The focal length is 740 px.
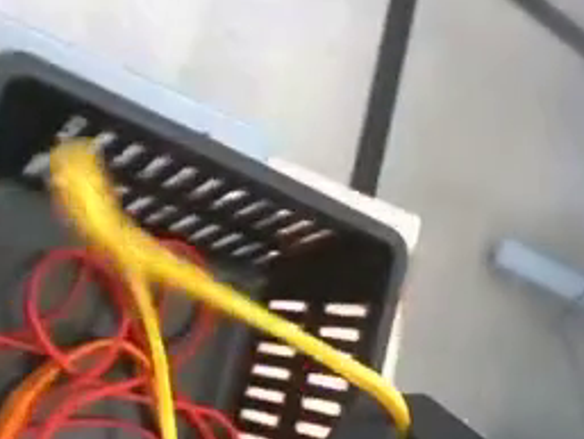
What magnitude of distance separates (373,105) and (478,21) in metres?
0.40

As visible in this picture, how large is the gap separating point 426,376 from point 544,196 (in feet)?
1.93

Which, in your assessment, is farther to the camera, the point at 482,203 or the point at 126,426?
the point at 482,203

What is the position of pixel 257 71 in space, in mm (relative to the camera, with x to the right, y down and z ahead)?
(-59, -267, 1386)

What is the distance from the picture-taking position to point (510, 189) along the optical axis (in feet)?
5.67

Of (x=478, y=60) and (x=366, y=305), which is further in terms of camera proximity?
(x=478, y=60)

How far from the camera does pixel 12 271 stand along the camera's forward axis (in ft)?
0.63

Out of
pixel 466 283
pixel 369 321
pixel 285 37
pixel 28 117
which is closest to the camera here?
pixel 28 117

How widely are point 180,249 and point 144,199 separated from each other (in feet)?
0.08

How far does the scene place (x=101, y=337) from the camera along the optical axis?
20.3cm

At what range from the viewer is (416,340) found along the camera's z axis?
150.8cm

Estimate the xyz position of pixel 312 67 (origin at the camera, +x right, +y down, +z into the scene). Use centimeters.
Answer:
(4.2, -28.9, 145.3)

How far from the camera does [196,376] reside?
0.22 m

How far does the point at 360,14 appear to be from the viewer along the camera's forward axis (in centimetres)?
153.8

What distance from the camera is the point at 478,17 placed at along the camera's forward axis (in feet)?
5.66

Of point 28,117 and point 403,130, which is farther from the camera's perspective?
point 403,130

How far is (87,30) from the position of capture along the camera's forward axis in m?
1.23

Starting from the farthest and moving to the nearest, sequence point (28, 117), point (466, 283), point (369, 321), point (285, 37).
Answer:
point (466, 283)
point (285, 37)
point (369, 321)
point (28, 117)

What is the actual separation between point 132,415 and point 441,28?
157.0 centimetres

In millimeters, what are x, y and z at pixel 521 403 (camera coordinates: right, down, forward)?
(540, 432, 1664)

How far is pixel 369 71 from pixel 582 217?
74.9 cm

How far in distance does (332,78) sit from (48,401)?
1.33 meters

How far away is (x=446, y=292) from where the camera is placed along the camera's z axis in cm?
157.2
